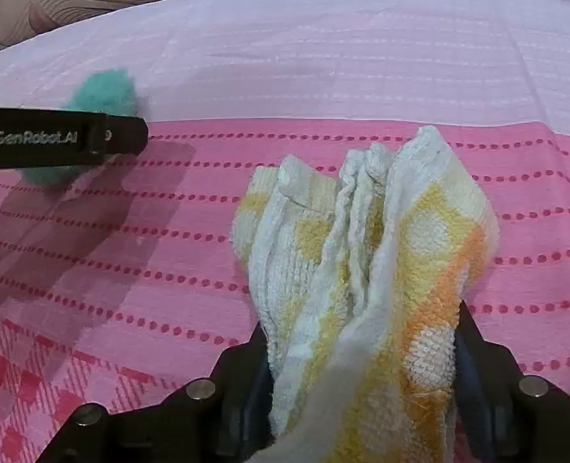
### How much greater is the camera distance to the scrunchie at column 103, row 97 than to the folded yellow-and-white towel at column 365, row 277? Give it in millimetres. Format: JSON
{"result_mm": 99}

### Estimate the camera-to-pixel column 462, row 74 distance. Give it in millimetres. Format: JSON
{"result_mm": 190}

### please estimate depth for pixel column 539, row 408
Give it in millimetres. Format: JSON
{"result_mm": 62}

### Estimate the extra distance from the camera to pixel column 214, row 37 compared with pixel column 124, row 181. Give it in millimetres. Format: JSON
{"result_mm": 80}

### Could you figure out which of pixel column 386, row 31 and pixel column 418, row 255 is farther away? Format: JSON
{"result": "pixel column 386, row 31"}

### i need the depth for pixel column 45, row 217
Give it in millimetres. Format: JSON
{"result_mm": 186}

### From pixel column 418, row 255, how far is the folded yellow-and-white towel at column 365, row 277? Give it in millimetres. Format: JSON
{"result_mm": 16}

